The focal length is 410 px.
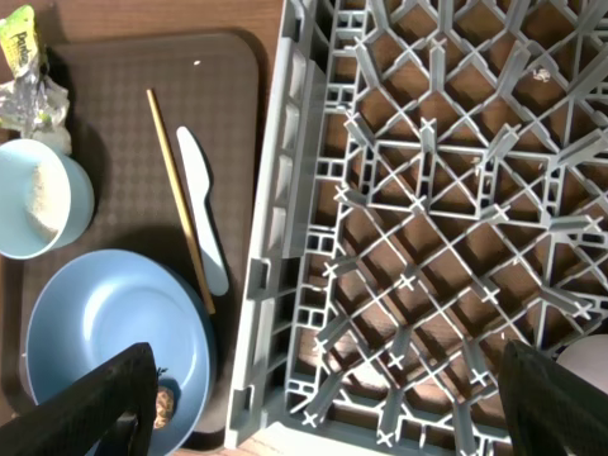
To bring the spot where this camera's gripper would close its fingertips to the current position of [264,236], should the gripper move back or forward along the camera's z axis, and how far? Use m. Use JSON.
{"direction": "forward", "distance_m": 0.204}

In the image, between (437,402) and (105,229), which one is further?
(105,229)

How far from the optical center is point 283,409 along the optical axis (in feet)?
1.219

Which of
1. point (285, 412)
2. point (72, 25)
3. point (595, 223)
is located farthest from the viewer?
point (72, 25)

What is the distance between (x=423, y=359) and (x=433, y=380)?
2.5cm

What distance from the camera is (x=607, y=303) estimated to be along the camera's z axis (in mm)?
298

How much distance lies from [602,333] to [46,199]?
554mm

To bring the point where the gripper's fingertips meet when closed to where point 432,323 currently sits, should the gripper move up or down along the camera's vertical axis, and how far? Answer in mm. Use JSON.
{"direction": "down", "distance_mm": 48}

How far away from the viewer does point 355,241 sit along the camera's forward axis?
37.1 cm

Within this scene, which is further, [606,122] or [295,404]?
[295,404]

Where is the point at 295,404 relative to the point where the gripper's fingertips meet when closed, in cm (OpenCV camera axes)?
(-1.3, 12.9, 28.6)

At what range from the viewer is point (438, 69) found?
29.6 cm

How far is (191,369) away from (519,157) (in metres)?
0.360

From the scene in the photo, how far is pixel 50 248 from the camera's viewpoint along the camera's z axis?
43.3 centimetres

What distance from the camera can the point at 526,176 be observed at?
0.321 m

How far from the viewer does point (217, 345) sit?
41.0 centimetres

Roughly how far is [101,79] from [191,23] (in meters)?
0.121

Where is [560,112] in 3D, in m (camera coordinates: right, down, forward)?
(0.204, -0.092, 0.311)

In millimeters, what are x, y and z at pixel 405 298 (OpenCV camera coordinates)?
(90, 62, 355)

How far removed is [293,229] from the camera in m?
0.342

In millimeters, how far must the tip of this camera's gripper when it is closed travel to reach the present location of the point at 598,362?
248

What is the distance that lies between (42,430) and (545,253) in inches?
13.38

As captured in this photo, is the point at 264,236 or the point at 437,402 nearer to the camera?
the point at 264,236

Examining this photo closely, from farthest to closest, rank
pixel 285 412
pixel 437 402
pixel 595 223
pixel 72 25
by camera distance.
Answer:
pixel 72 25 > pixel 285 412 > pixel 437 402 > pixel 595 223

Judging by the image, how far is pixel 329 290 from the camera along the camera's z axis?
36.3cm

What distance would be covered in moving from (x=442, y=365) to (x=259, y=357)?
0.493 feet

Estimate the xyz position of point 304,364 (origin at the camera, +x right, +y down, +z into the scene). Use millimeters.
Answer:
(1, 126, 382)
